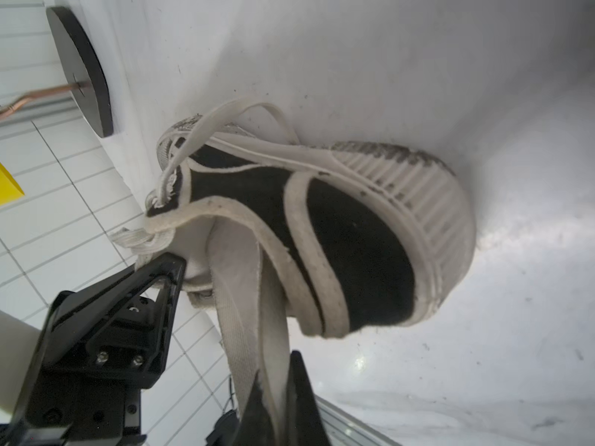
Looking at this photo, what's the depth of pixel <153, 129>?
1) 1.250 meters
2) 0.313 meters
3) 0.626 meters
2
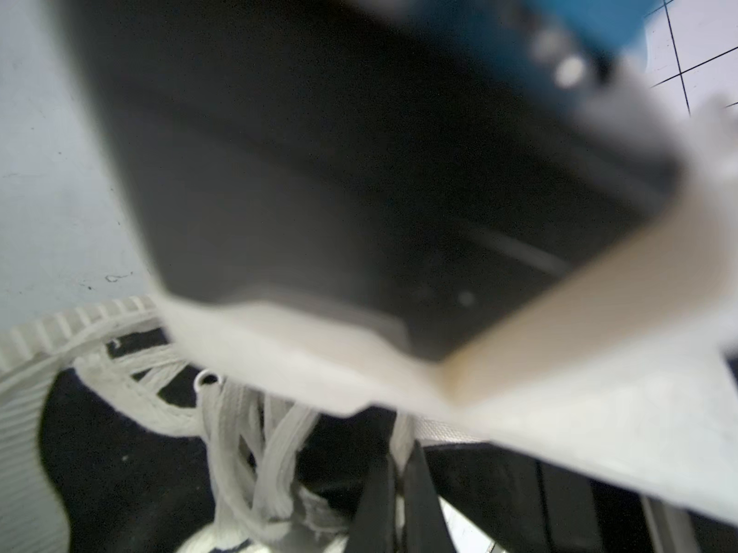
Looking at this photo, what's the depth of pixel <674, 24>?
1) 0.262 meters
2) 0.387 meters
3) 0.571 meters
2
